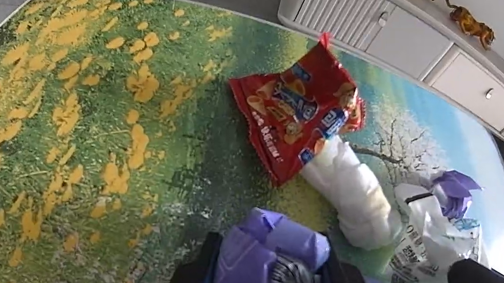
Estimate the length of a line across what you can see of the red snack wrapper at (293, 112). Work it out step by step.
Real size ≈ 6.7 cm
Edge pixels: (249, 135), (354, 82)
Apparent size = √((354 − 249)² + (135 − 82)²) = 118 px
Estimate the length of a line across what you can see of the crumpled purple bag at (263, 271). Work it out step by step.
Real size ≈ 3.5 cm
Edge pixels: (216, 267), (319, 276)
Apparent size = √((319 − 216)² + (276 − 267)²) = 103 px
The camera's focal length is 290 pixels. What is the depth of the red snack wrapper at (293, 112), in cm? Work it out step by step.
Depth = focal length × real size ÷ apparent size = 290 × 6.7 ÷ 118 = 16.5 cm
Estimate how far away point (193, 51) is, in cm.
20.8
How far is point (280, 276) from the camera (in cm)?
8.8
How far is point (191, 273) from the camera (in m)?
0.09
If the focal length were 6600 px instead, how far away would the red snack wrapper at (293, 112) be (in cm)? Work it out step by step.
Depth = focal length × real size ÷ apparent size = 6600 × 6.7 ÷ 118 = 374.7 cm
